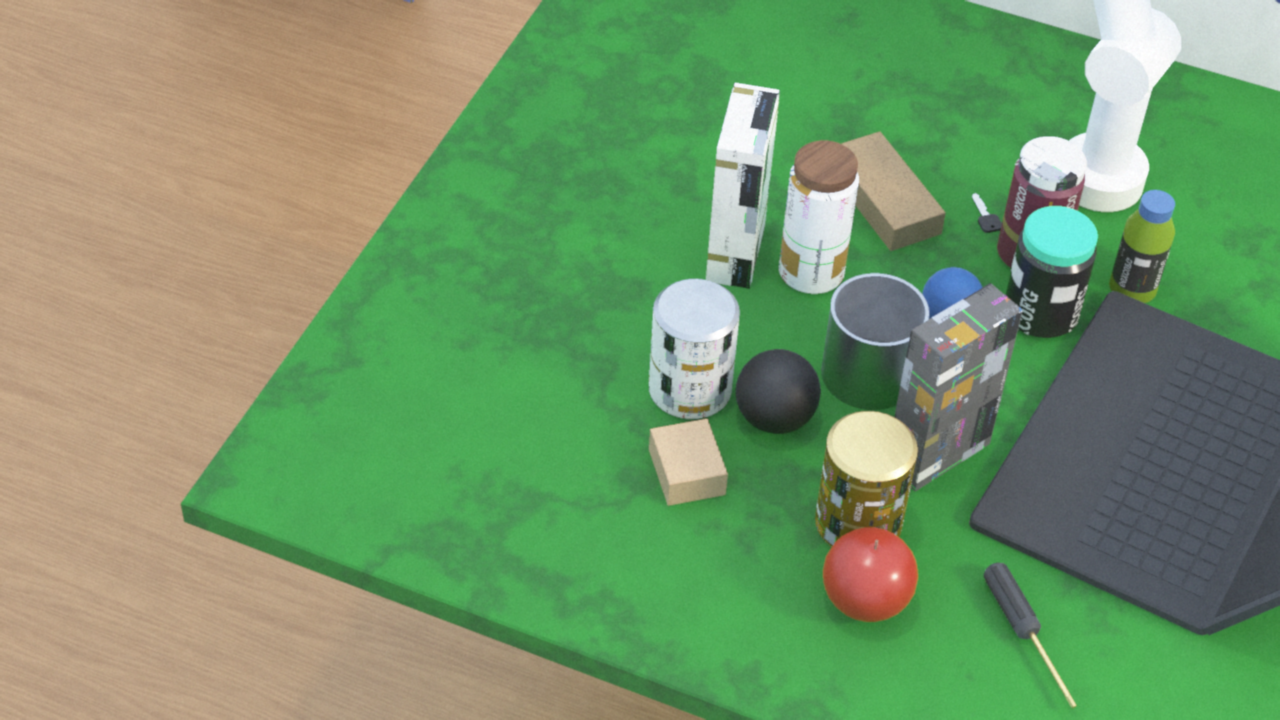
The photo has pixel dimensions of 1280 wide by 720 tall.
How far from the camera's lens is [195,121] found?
3263 mm

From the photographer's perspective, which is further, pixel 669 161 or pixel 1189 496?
pixel 669 161

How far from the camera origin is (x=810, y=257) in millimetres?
2014

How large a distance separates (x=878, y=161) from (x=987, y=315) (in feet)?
1.210

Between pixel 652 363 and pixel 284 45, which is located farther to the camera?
pixel 284 45

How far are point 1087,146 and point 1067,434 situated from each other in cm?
33.1

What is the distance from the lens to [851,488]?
1789 mm

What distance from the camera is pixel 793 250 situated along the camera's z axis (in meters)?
2.019

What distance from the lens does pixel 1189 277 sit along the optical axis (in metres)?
2.089

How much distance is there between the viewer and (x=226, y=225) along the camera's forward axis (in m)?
3.122

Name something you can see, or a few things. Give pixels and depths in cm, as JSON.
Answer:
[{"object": "box", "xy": [688, 462], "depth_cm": 187.8}, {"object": "jar", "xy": [818, 216], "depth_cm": 197.4}]

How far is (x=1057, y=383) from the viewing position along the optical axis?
77.85 inches

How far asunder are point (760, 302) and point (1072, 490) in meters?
0.344

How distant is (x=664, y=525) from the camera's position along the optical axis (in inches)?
73.63

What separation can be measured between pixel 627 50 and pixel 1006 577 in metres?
0.747

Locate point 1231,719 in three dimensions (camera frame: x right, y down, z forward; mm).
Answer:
(474, 288, 1762)

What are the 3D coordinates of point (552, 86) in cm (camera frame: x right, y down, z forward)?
(-8.9, -27.8, 223.5)
